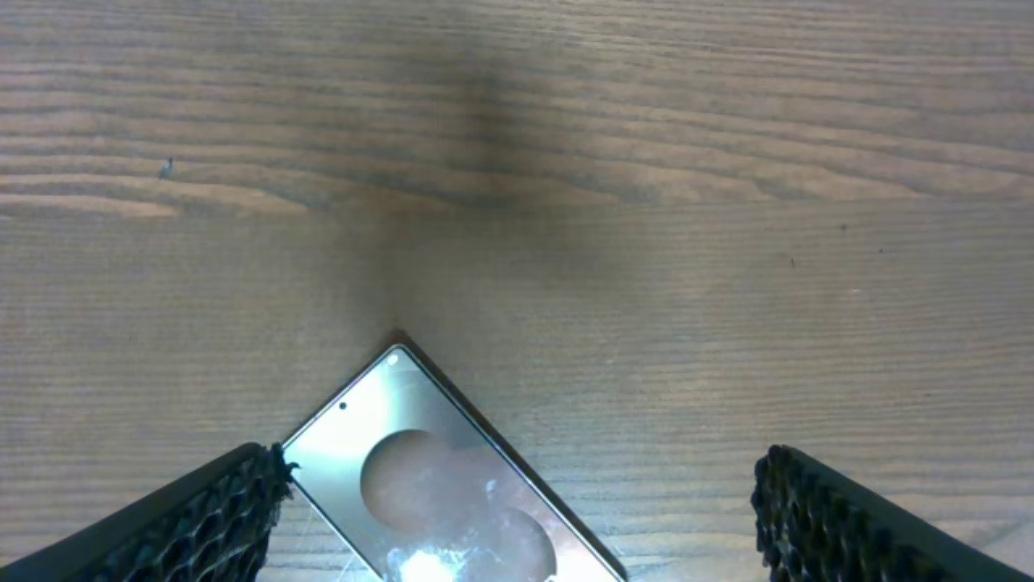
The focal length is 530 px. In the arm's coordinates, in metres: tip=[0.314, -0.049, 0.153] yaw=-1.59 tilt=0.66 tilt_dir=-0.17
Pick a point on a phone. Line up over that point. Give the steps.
Phone: at (414, 479)
Where the gripper would land: (478, 428)
Gap right in the picture ≈ -0.029 m
Gap up in the picture ≈ -0.024 m
Picture right, in the arm's axes = (cos(yaw), sin(yaw)) = (cos(-1.59), sin(-1.59)) = (-0.019, -1.000)
Picture up, in the arm's axes = (-sin(yaw), cos(yaw)) = (1.000, -0.019)
Move = gap right × picture right + gap up × picture up = -0.029 × (-0.019, -1.000) + (-0.024) × (1.000, -0.019) = (-0.023, 0.029) m
Goal = tip + move = (0.314, -0.049) + (-0.023, 0.029) = (0.291, -0.020) m
Distance to move = √((-0.023)² + 0.029²) = 0.037 m
Already lined up (within 0.02 m)? 0.037 ≥ 0.02, so no
